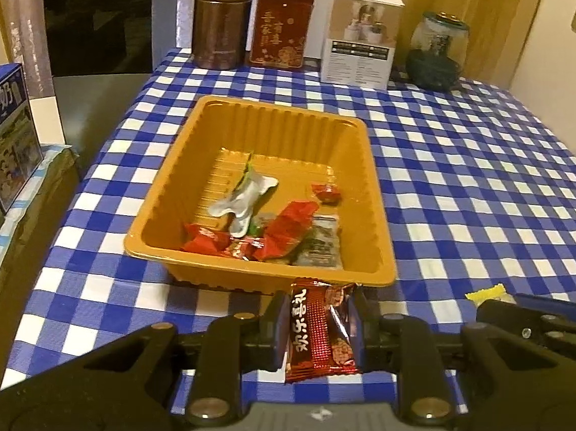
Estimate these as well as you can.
Does the dark red snack packet or the orange tray sit farther from the camera? Answer: orange tray
How broad is the orange tray? Measure in inches. Answer: 8.6
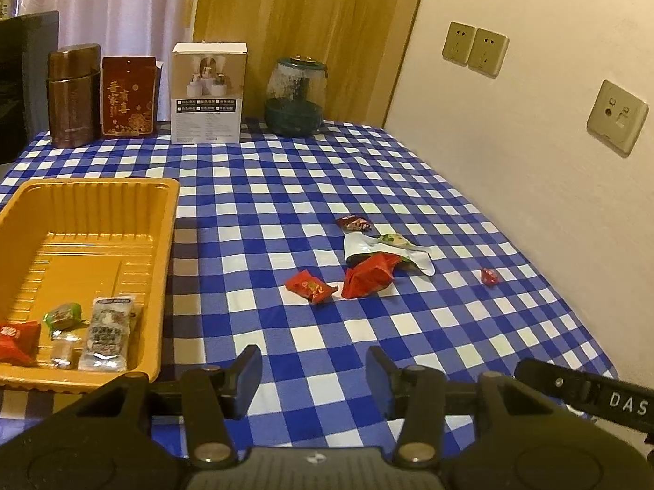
Does the loose snack wrappers or the orange tray sit farther from the camera? Answer: loose snack wrappers
How broad is the loose snack wrappers? Measure in inches. Answer: 1.5
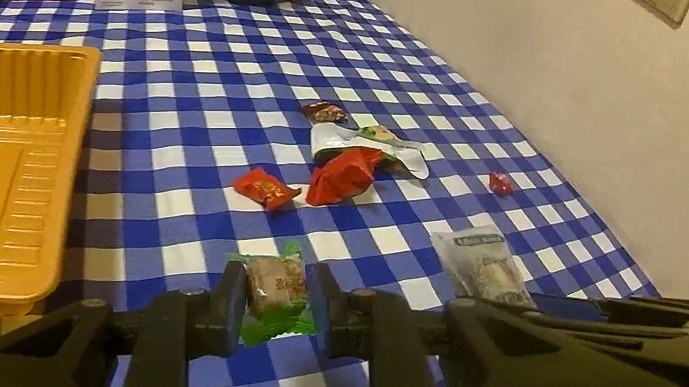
Does the dark candy at [324, 110] or the orange tray sit farther from the camera? Answer: dark candy
How broad is the larger red wrapper? Measure in inches. Answer: 1.5
